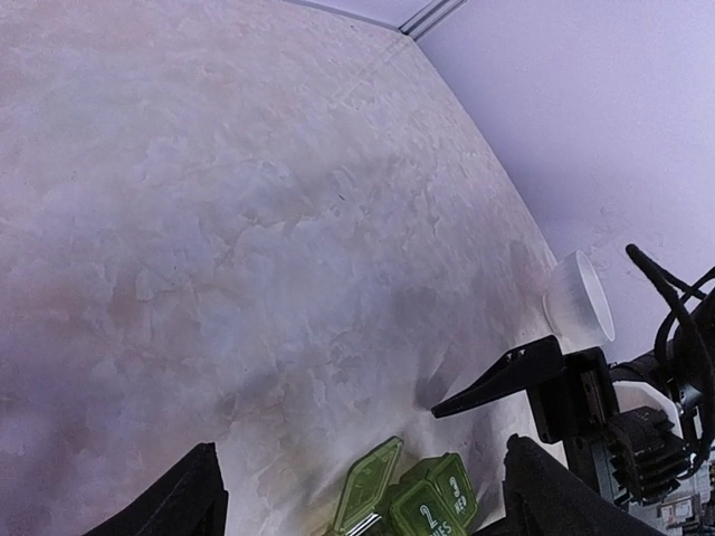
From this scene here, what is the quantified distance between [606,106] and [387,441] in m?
0.613

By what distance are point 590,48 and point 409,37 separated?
0.981 ft

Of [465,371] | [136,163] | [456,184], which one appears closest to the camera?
[136,163]

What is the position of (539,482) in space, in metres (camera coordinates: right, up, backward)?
(0.040, -0.048, -0.073)

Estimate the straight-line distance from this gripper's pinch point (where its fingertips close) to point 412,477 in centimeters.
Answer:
9.5

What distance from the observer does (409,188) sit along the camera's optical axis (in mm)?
320

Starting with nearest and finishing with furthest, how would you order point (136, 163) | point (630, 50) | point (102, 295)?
point (102, 295) → point (136, 163) → point (630, 50)

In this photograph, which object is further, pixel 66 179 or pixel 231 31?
pixel 231 31

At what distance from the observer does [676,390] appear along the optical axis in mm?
187

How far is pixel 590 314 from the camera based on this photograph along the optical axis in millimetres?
372

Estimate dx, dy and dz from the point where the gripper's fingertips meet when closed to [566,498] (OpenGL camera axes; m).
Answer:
(0.040, 0.005, 0.033)

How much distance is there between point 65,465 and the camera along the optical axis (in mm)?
92

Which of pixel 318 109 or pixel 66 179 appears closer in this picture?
pixel 66 179

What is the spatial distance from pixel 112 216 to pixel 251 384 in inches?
3.60

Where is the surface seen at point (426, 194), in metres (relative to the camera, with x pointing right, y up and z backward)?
(0.058, 0.064, -0.336)

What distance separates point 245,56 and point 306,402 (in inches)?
9.04

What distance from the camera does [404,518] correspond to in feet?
0.480

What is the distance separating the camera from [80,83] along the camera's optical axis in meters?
0.146

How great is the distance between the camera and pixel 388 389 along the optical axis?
209 mm

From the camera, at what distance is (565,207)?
0.613 m

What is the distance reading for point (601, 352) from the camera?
19.3 centimetres

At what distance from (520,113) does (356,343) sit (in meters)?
0.563

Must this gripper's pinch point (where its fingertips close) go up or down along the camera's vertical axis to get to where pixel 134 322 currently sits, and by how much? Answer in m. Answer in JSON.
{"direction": "up", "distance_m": 0.031}

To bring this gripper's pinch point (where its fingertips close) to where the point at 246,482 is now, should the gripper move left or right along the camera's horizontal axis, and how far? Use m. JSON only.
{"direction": "left", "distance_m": 0.045}

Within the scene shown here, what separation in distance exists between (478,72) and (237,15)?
47.8 cm

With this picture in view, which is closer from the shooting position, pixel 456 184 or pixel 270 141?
pixel 270 141

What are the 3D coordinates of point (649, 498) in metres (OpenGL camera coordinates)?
(0.112, -0.089, -0.104)
